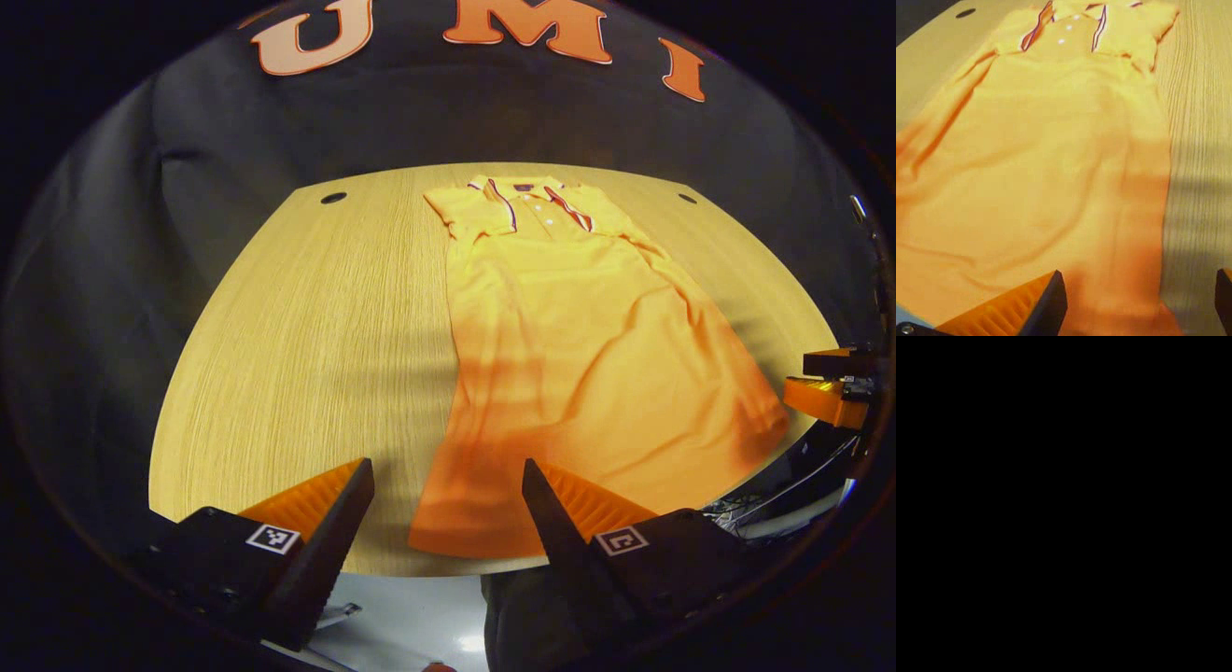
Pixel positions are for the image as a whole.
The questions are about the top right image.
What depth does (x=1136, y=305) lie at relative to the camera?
163mm

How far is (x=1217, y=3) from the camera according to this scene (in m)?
0.412

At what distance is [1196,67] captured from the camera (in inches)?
11.61

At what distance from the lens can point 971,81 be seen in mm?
348

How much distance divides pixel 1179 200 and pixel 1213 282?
0.073m

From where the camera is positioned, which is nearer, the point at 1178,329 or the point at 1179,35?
the point at 1178,329

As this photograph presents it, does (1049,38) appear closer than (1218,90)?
No

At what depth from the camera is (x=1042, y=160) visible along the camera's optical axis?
250 millimetres

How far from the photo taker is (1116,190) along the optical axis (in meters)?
0.218

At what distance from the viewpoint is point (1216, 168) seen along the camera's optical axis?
211mm

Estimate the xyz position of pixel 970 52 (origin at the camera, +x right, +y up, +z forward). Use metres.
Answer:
(-0.166, 0.209, 0.441)

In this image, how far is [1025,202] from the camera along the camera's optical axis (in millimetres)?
229

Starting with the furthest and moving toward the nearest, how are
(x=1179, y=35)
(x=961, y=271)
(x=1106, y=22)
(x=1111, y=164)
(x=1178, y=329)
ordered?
1. (x=1106, y=22)
2. (x=1179, y=35)
3. (x=1111, y=164)
4. (x=961, y=271)
5. (x=1178, y=329)

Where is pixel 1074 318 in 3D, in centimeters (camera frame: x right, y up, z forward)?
(0.1, -10.9, 16.7)

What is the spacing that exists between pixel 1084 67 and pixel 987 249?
0.241m

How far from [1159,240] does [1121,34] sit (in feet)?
1.035

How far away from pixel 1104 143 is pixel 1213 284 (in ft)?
0.500
